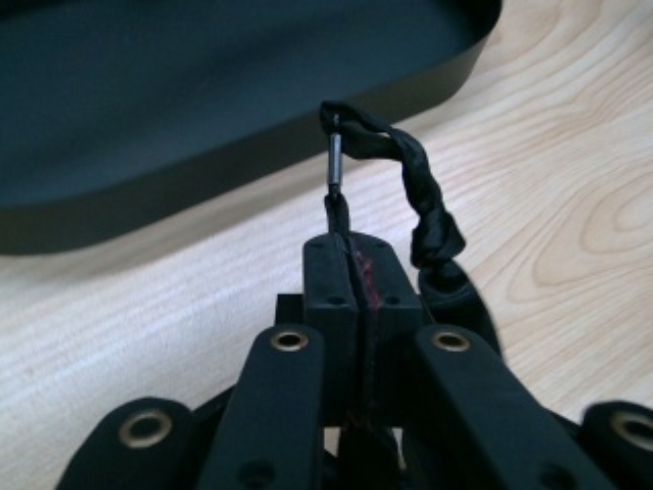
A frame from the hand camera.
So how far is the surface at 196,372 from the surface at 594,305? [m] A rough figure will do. Around 0.15 m.
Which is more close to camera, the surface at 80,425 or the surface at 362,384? It looks like the surface at 362,384 is nearer.
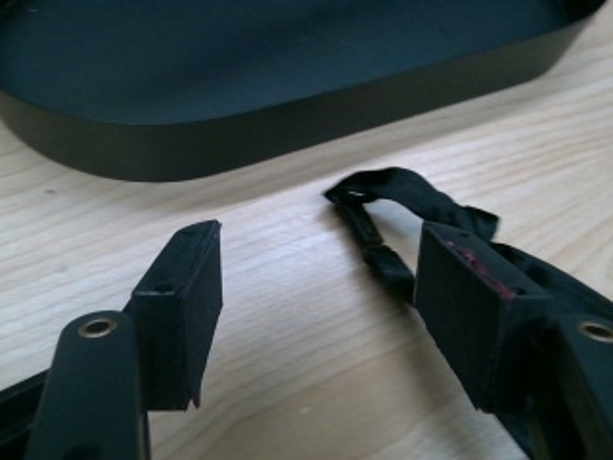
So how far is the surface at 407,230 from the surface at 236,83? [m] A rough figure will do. Around 0.09 m.
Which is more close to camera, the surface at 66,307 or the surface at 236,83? It looks like the surface at 66,307 is nearer.
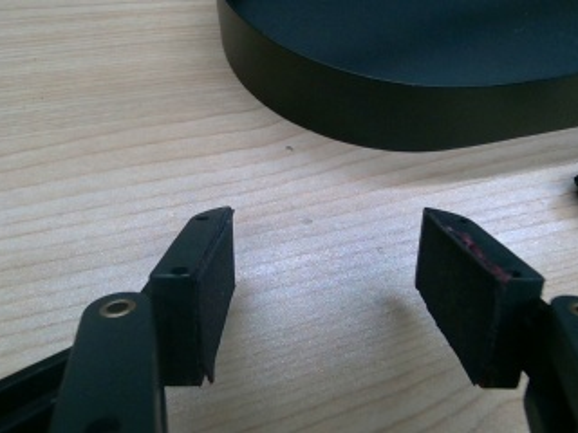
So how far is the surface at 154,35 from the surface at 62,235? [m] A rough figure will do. Around 0.10 m.
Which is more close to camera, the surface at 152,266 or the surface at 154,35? It looks like the surface at 152,266 is nearer.
